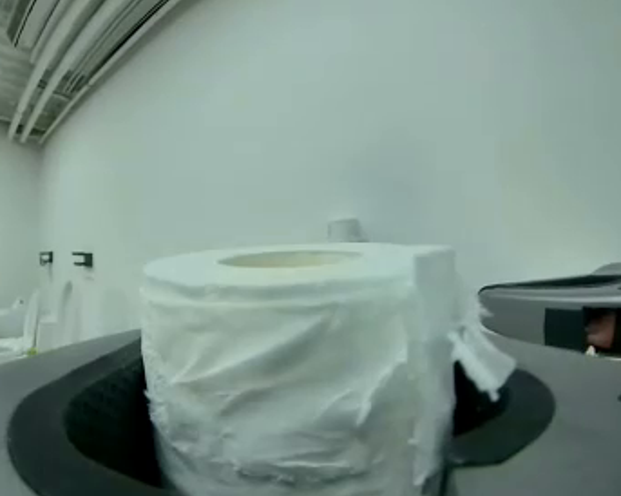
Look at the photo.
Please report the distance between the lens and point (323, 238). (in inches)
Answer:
Point (323, 238) sits about 31.6 inches away.
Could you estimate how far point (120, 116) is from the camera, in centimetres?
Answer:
Roughly 141.3 centimetres from the viewpoint.
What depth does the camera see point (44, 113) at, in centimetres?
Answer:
It's roughly 205.8 centimetres from the lens.
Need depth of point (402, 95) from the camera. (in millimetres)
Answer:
It's roughly 679 millimetres from the lens.
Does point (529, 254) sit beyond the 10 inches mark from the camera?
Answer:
Yes.
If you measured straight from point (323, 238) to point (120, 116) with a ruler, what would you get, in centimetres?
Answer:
About 163.2 centimetres.
